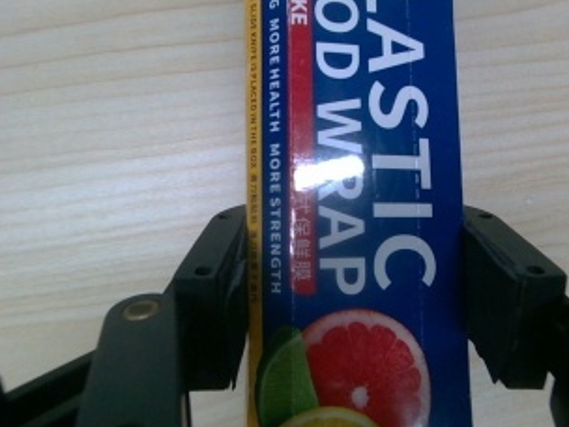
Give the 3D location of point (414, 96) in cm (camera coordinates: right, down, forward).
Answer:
(2.9, -2.6, 8.9)

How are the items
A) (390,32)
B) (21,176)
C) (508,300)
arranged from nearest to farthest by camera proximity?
(508,300) < (390,32) < (21,176)

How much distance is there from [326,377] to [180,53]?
4.97 inches

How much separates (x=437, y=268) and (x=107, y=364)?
6.2cm

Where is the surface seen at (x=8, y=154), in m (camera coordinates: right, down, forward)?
(-0.098, -0.021, 0.150)

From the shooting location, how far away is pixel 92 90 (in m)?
0.151

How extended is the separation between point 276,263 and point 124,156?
94 mm

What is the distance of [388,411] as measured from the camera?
7.4 cm

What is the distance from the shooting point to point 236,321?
0.259 feet

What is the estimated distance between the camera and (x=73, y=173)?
0.492 feet

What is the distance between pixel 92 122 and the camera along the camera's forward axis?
0.494 feet

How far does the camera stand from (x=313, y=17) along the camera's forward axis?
0.090 metres

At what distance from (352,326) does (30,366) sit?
0.128 m

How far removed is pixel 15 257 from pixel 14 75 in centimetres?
6.5

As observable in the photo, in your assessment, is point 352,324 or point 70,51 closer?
point 352,324

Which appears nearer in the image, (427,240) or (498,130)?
(427,240)

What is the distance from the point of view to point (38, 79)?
0.497 ft

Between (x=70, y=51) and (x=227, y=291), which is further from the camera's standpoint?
(x=70, y=51)

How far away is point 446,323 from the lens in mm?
80

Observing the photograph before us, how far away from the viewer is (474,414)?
0.484 feet

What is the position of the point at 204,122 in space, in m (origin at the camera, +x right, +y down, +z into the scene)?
(-0.029, -0.033, 0.151)

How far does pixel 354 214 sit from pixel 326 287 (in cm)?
1.6

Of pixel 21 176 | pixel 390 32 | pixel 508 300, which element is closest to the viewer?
pixel 508 300
